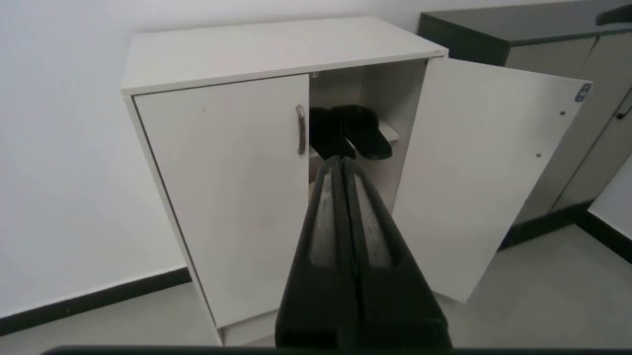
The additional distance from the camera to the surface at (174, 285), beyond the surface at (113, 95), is 0.373 metres.
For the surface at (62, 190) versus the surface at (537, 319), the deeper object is the surface at (537, 319).
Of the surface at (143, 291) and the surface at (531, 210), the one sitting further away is the surface at (531, 210).
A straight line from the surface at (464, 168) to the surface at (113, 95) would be 0.765 metres long.
